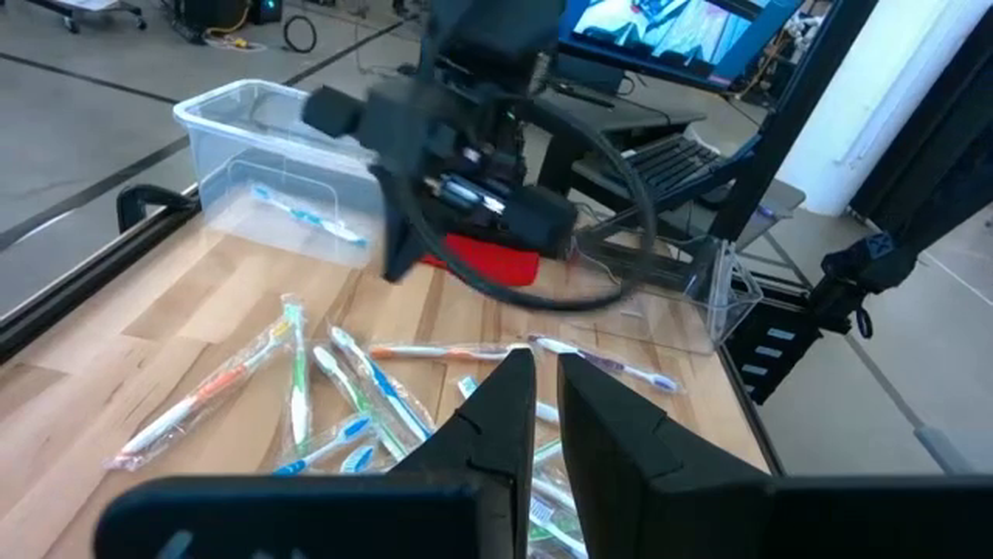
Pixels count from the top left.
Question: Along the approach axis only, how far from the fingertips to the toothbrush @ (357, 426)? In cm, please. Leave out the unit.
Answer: 26.7

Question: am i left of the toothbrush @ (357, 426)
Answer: No.

